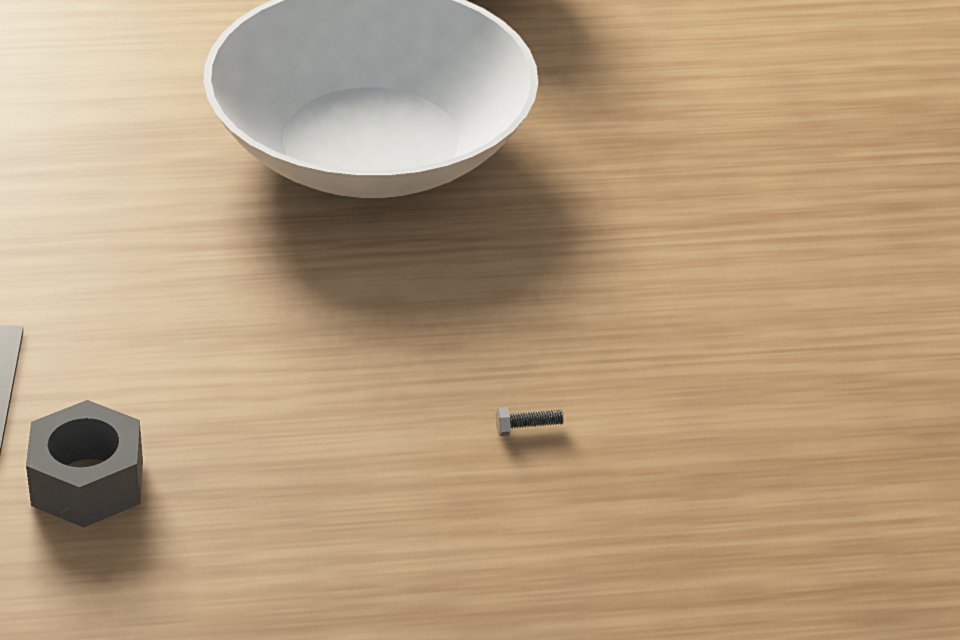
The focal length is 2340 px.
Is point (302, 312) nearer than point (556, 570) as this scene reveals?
No

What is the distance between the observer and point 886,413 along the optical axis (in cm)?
88.1

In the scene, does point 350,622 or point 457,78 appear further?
point 457,78

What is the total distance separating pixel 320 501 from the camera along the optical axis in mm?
835

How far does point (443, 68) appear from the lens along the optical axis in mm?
1017

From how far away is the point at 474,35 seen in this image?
101.2cm

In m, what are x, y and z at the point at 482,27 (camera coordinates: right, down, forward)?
(0.001, -0.126, 1.009)

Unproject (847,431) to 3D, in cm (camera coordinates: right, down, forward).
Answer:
(13.7, 4.2, 87.3)

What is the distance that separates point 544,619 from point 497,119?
26.5 cm

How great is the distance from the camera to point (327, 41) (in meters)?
1.021

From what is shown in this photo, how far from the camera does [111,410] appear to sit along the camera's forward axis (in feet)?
2.746

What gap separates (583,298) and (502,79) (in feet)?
0.400

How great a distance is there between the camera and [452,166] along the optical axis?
0.929 m

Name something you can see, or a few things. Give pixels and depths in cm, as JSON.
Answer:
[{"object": "nut", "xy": [90, 484], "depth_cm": 81.0}, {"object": "bolt", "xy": [526, 419], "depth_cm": 86.2}]

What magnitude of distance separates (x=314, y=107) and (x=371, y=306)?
12.9cm

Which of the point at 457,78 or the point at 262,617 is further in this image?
the point at 457,78

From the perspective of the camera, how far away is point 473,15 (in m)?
1.011

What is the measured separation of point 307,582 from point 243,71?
27.5 cm
